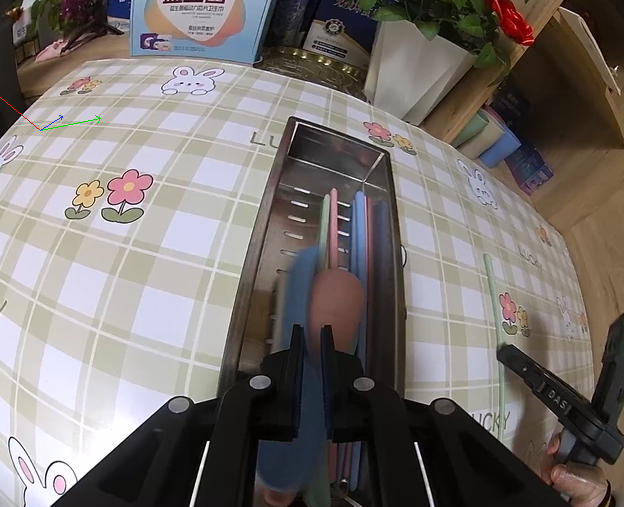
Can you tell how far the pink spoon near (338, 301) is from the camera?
Around 15.0cm.
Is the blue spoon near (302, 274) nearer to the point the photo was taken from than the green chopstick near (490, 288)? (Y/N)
Y.
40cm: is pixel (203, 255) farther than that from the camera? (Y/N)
N.
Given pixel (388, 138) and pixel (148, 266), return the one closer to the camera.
That would be pixel (148, 266).
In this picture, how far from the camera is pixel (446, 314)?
Depth: 21.0cm.
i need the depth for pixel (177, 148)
Close to 20.3cm.
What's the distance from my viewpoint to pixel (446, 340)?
Roughly 19.7cm.
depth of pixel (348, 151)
I'd say 22.6cm.
